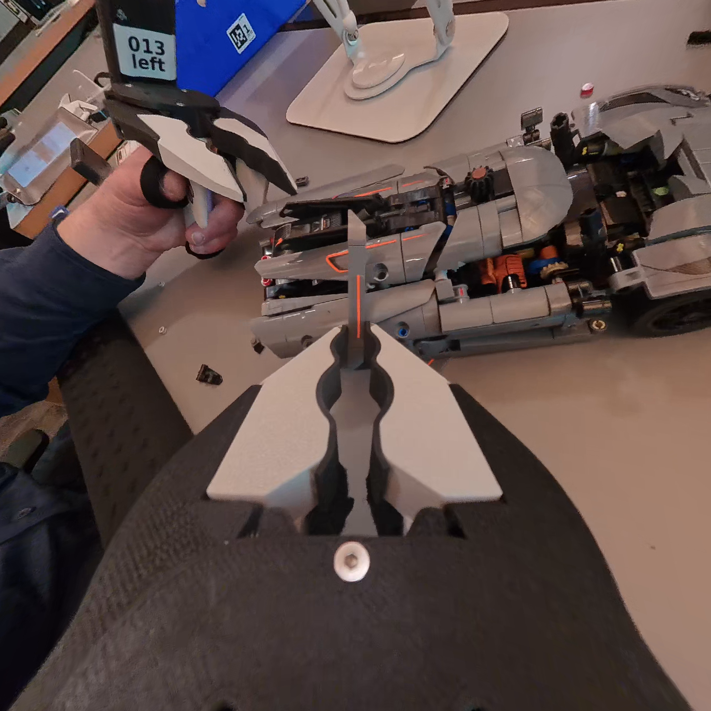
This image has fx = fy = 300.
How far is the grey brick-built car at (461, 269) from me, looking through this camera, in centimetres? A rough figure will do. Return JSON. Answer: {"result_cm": 16}
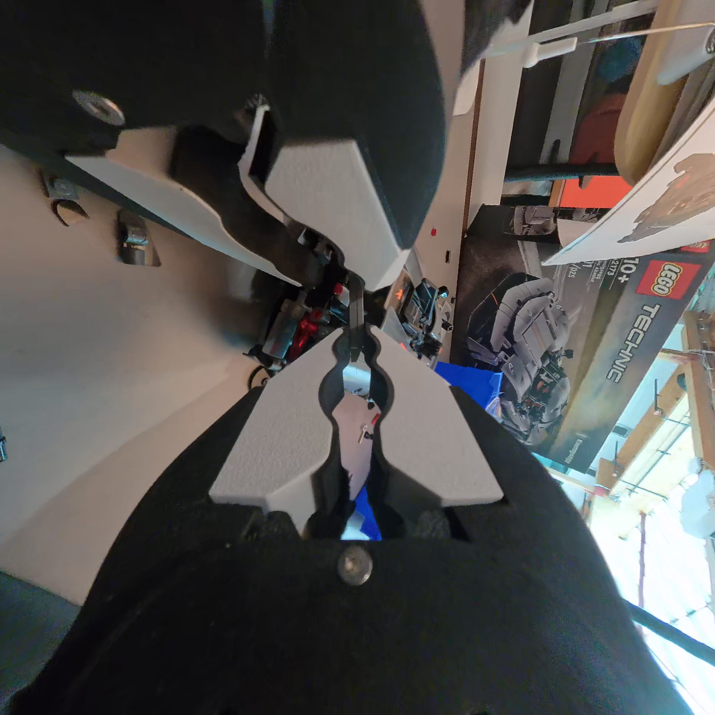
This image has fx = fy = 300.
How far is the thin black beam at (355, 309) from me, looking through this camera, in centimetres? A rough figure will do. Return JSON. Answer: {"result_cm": 14}
